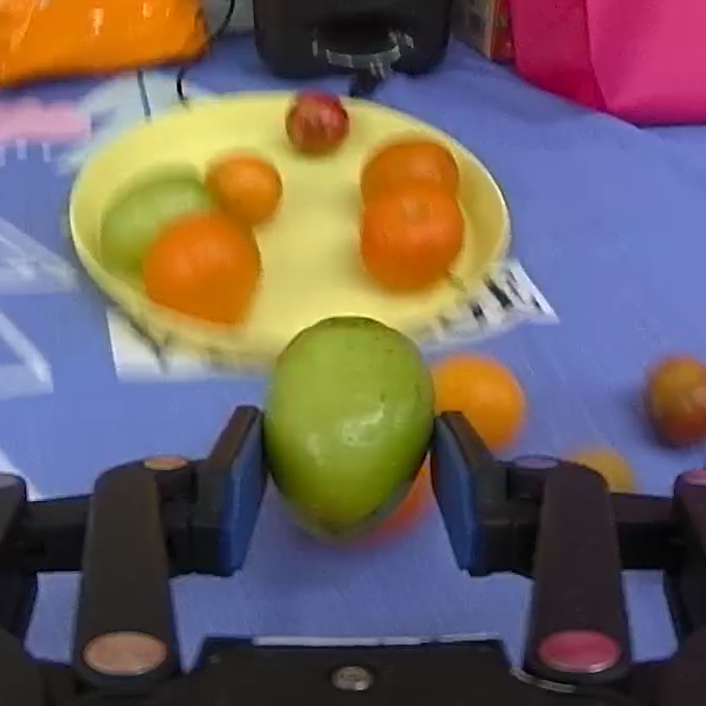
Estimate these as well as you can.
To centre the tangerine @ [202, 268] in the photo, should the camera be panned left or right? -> Left
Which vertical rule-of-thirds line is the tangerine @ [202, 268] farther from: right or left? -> Right
